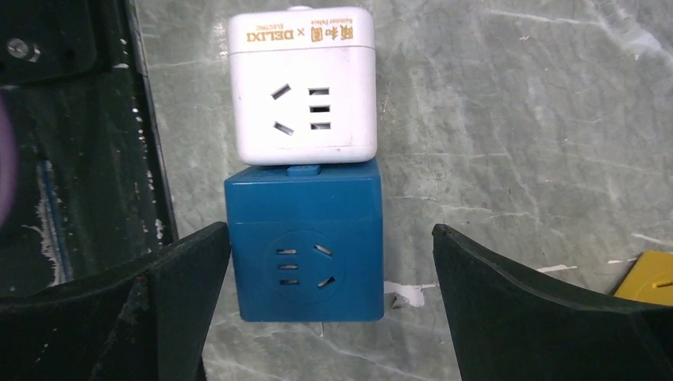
What would the camera-frame (x right, y down, z forward) coordinates of the blue cube socket be, in cm, if you shifted the origin to the gripper's fingertips? (-0.8, -1.1, -2.3)
With x right, y down, z forward as the camera axes, give the position of the yellow plug relative to the gripper's fingertips in cm. (15.4, 2.9, 1.7)
